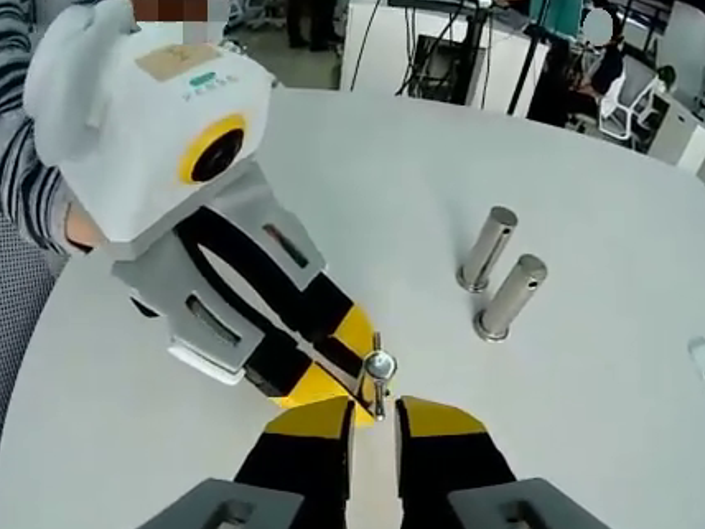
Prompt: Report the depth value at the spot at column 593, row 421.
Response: The spot at column 593, row 421 lies at roughly 0.178 metres from the camera.

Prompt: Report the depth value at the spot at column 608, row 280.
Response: The spot at column 608, row 280 lies at roughly 0.268 metres from the camera.

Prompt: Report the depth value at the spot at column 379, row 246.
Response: The spot at column 379, row 246 lies at roughly 0.269 metres from the camera.

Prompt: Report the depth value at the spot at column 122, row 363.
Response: The spot at column 122, row 363 lies at roughly 0.178 metres from the camera.

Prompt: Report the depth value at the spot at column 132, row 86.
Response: The spot at column 132, row 86 lies at roughly 0.072 metres from the camera.

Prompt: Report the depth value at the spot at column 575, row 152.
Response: The spot at column 575, row 152 lies at roughly 0.451 metres from the camera.

